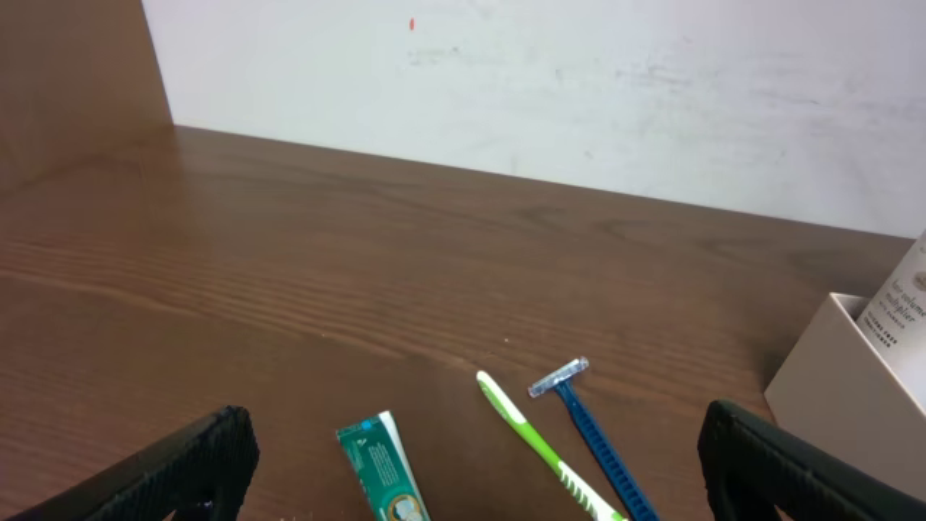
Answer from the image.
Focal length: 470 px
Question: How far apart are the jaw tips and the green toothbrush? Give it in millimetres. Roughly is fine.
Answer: 187 millimeters

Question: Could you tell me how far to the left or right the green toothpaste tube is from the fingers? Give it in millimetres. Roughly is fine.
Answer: Left: 53 millimeters

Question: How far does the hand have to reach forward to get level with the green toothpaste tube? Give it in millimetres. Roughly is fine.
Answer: 121 millimeters

